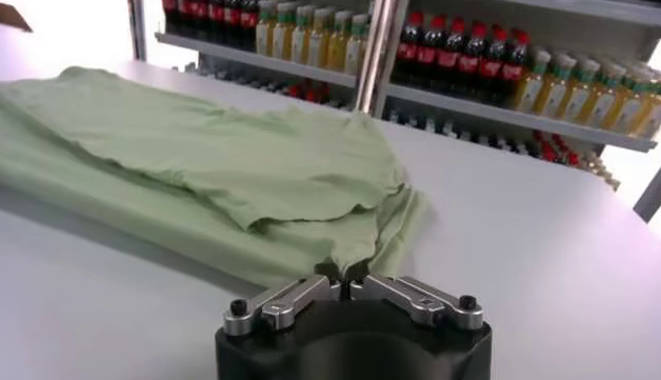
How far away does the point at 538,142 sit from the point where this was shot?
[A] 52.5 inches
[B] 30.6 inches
A
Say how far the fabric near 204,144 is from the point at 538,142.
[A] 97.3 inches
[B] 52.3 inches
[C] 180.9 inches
B
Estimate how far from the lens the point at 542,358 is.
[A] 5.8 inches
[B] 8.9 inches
B
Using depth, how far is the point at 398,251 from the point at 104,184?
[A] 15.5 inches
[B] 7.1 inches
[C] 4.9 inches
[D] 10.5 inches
D
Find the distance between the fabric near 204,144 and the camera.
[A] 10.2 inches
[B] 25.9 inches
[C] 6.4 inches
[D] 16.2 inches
D
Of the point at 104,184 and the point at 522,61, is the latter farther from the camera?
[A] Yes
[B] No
A
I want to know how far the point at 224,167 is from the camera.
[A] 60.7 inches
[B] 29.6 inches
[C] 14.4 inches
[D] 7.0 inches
C
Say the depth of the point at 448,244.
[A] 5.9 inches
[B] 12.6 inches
B
